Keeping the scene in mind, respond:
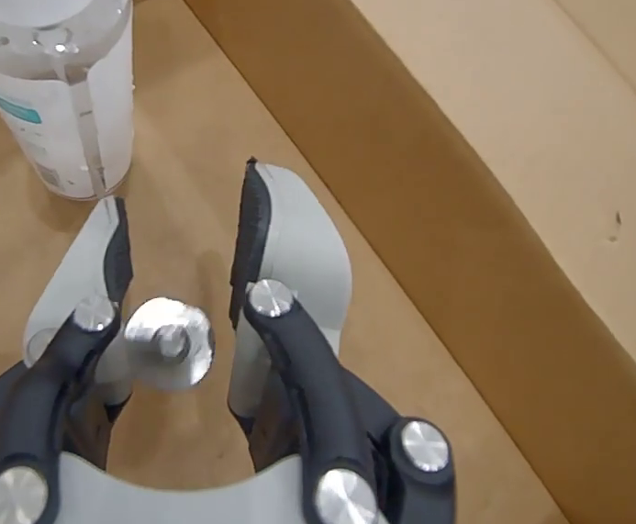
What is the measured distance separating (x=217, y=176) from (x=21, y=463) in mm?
137

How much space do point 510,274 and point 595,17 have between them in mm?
218

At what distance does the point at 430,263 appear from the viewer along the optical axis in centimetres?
18.0

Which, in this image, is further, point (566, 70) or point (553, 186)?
point (566, 70)

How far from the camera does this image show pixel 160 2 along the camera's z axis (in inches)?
7.09

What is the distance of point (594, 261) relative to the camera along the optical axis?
0.156 m

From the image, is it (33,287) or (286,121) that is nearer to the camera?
(33,287)

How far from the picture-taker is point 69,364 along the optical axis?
2.87 inches

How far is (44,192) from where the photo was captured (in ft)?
0.491

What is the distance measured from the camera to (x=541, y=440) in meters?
0.193

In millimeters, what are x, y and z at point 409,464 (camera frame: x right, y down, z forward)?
(13, 31, 77)

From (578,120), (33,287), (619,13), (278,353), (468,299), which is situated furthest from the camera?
(619,13)

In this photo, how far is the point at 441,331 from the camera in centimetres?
19.9

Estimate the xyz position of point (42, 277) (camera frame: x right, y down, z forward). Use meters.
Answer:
(-0.101, 0.008, 0.145)

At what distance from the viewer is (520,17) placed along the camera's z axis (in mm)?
223

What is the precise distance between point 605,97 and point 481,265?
5.79 inches

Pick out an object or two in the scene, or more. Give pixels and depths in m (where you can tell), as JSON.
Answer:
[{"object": "spray bottle", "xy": [42, 8], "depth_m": 0.065}, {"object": "cardboard box", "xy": [455, 101], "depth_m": 0.145}, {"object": "metal fitting", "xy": [169, 343]}]
